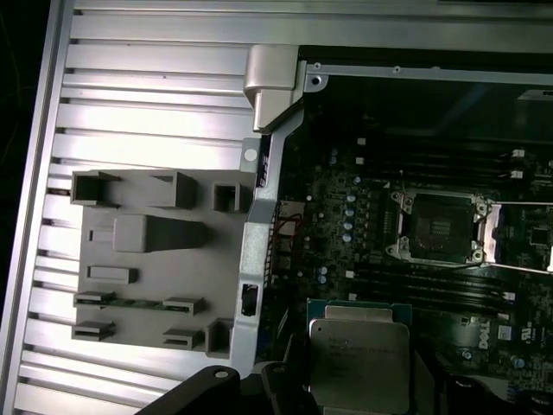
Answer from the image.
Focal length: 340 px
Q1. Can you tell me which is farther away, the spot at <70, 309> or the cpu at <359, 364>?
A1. the spot at <70, 309>

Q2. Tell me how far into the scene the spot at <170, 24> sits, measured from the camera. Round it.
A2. 42 centimeters

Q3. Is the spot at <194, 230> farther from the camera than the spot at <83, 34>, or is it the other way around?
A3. the spot at <83, 34>

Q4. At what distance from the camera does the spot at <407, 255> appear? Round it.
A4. 34 centimeters

